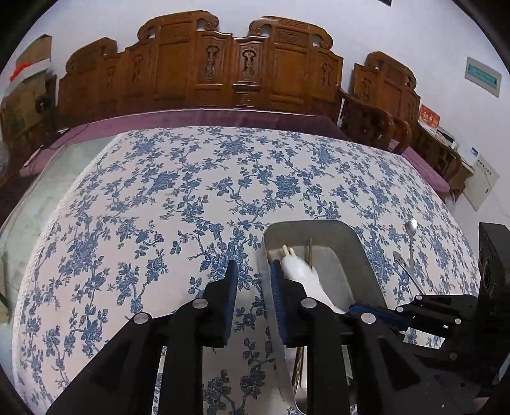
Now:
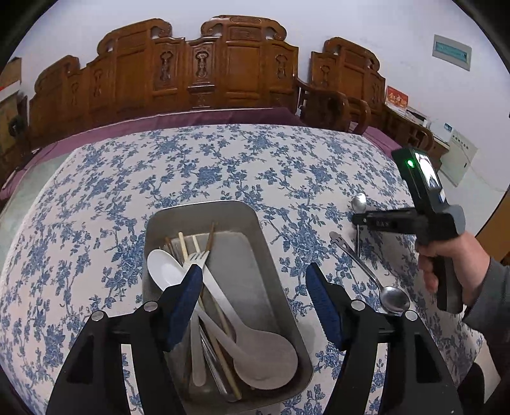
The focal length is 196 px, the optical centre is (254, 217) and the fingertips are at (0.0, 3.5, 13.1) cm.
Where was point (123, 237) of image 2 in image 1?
[208, 244]
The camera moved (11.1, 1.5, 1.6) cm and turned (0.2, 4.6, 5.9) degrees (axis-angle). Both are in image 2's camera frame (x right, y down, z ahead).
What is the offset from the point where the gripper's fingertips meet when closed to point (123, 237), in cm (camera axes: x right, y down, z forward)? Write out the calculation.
Same point in image 1: (208, 244)
Lens distortion: too large to triangulate
Estimated depth ≈ 23.4 cm
Right of the camera ≈ -18.8 cm
Down from the camera ≈ 3.0 cm
From the fingertips = (right, down, depth) − fingertips = (-18.8, 3.0, 23.4) − (0.0, 3.5, 13.1) = (-18.8, -0.5, 10.3) cm
If I closed now, would that point be between the fingertips? no
